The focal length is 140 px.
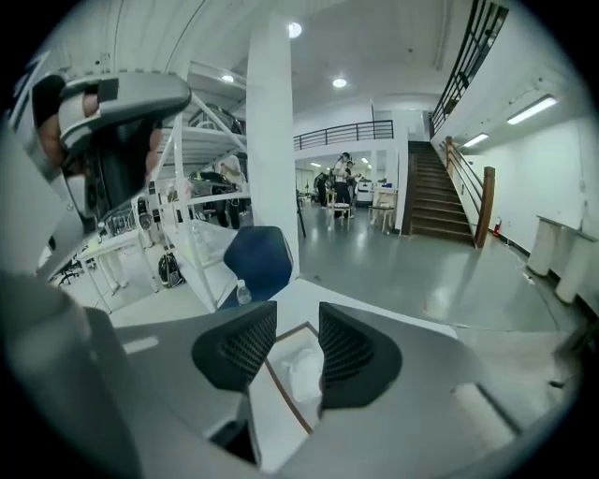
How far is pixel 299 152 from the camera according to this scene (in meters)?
6.232

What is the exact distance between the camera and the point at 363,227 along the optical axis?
8.333ft

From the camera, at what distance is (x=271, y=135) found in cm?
76.0

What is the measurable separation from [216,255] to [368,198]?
490.8 cm

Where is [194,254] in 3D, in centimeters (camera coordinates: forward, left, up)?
(73.1, 63.3, -11.5)

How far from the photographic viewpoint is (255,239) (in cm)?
81.4

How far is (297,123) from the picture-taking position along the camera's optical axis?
226.32 inches

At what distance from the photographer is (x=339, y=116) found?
4.686m

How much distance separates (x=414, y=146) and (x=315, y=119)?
4233mm

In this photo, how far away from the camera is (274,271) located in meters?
0.772

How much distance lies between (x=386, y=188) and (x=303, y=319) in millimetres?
2644

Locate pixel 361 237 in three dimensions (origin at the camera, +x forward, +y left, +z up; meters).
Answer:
(2.142, -0.978, -0.036)

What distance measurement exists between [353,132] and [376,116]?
3.569ft

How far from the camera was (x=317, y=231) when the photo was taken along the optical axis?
251.6 centimetres

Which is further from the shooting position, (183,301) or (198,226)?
(198,226)

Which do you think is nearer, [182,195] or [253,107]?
[182,195]
